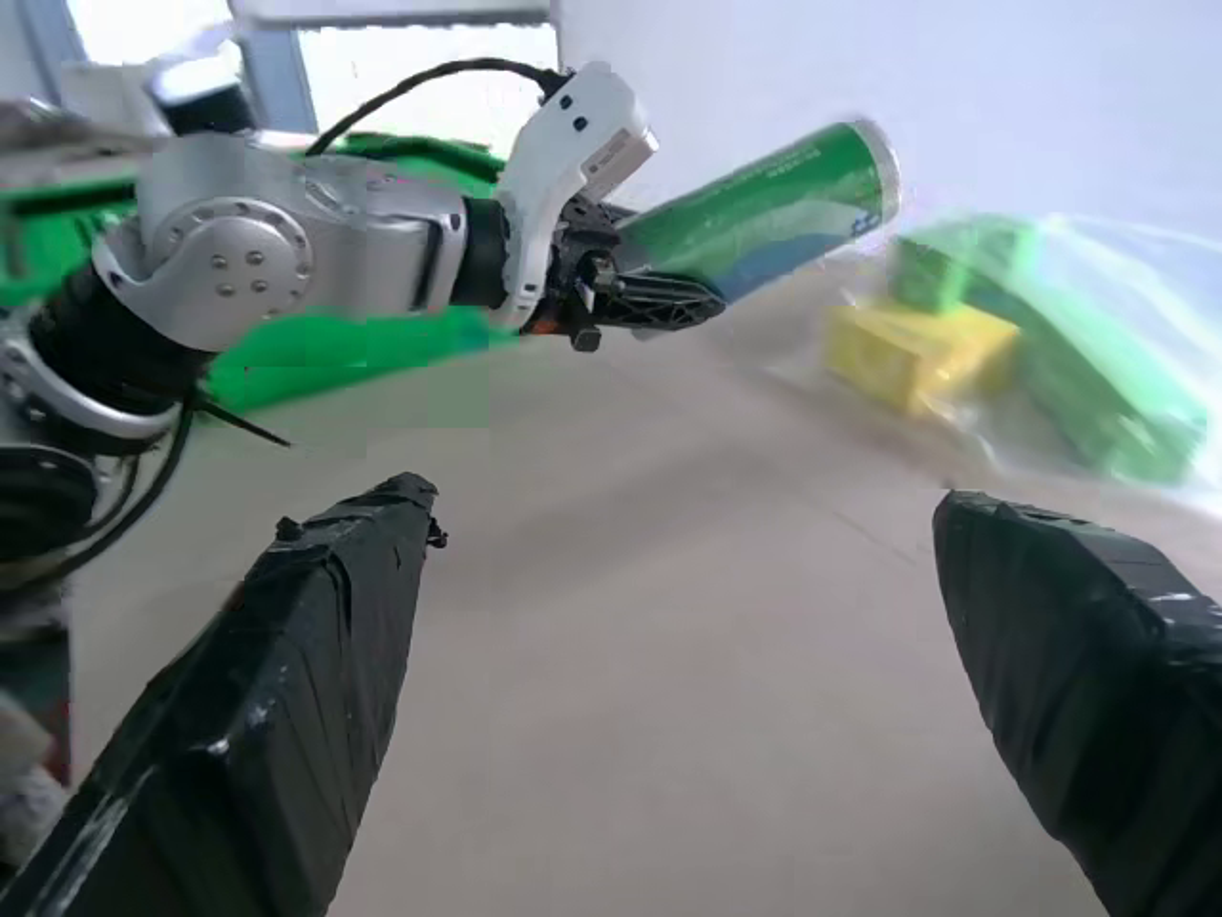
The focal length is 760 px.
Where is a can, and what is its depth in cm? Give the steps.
Position in the image: (808, 199)
Edges: (658, 270), (893, 161)
Apparent span = √((893 - 658)² + (270 - 161)²) = 259 px
Real span ≈ 13.2 cm
Distance = focal length × real span / apparent span = 760 × 13.2 / 259 = 38.7 cm
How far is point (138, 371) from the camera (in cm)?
28.3
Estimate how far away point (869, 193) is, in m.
0.376
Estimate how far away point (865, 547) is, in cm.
40.6
